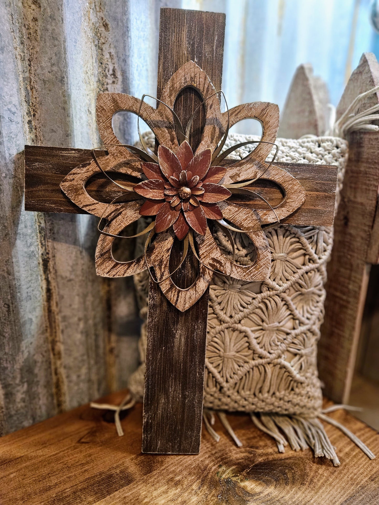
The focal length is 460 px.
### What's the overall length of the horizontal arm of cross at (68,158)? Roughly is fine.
32 centimeters

